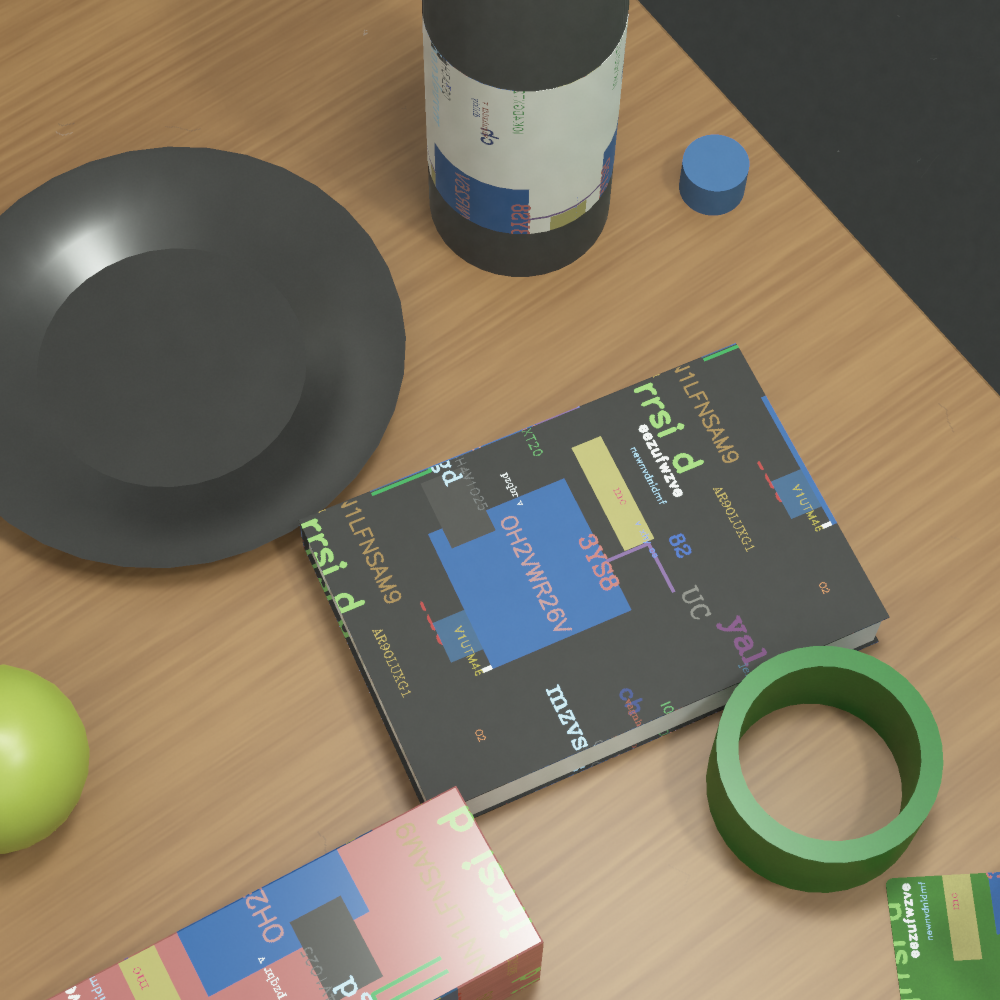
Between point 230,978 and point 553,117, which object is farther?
point 553,117

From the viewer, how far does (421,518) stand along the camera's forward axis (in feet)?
3.322

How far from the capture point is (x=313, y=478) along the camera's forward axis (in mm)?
1037

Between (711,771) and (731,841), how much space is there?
0.031 metres

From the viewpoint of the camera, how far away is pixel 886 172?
2190mm

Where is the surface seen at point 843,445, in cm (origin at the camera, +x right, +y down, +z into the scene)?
(15.9, -2.5, 106.3)

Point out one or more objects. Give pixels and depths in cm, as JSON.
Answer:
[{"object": "book", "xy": [587, 581], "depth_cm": 100.1}]

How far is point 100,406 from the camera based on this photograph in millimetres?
1064

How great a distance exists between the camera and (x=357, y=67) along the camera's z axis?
3.765 ft

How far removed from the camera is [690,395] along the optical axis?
1039 mm

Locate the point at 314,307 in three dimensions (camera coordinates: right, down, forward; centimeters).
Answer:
(-8.8, -9.1, 108.3)

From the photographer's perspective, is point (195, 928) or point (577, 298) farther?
point (577, 298)

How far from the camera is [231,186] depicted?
3.610ft

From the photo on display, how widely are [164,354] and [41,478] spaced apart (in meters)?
0.085

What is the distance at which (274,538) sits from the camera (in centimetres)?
101.9

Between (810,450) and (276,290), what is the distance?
0.263m

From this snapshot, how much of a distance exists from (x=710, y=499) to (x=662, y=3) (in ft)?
4.414
